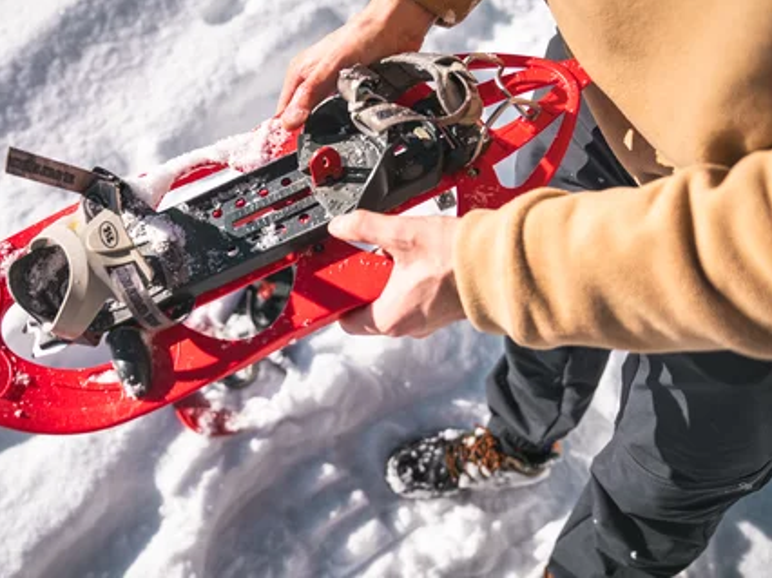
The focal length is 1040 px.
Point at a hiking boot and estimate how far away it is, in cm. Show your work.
Position in the image: (461, 464)
Endpoints: (388, 468), (559, 455)
Apparent size = √((559 − 388)² + (468 − 455)²) = 171 px
Real size ≈ 27.0 cm
Distance from the camera = focal length × real size / apparent size = 1040 × 27.0 / 171 = 164.2 cm
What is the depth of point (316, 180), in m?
1.36
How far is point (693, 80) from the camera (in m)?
1.01
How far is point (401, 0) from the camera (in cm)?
134.3
